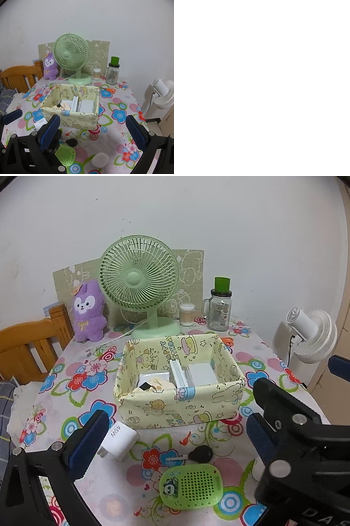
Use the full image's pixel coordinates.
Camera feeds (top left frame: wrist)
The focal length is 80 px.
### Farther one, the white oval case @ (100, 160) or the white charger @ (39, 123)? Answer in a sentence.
That's the white charger.

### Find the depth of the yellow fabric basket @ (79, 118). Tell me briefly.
Maybe 10 inches.

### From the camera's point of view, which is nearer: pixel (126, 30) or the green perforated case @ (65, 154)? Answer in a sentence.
It's the green perforated case @ (65, 154).

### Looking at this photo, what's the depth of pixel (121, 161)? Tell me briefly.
Close to 7 inches.

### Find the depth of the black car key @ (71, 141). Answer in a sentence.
That's 9 inches.

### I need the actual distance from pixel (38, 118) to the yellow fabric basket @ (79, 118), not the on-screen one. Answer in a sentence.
It's about 9 inches.

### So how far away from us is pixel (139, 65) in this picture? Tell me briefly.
Approximately 23 inches.

